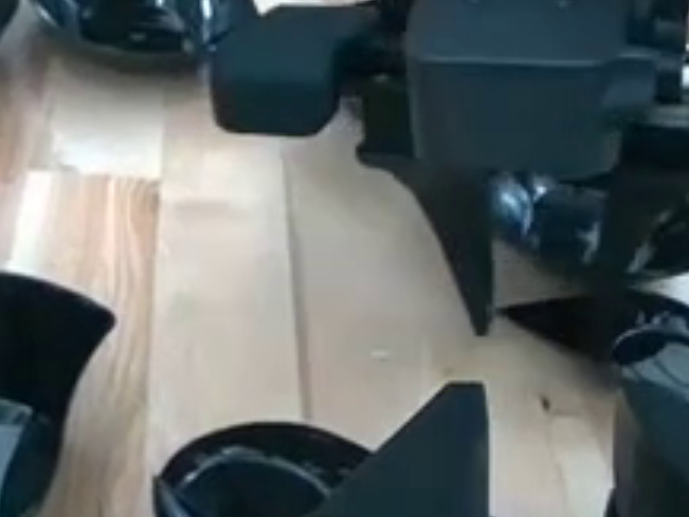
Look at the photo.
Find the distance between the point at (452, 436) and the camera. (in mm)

Approximately 90 mm.

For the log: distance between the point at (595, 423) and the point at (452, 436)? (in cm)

Just about 24.3 cm.

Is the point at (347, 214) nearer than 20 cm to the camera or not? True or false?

False

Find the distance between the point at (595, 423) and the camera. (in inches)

About 12.6 in.

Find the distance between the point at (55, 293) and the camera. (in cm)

That's 27.5 cm.

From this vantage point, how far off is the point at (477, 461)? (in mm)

I'd say 86 mm.

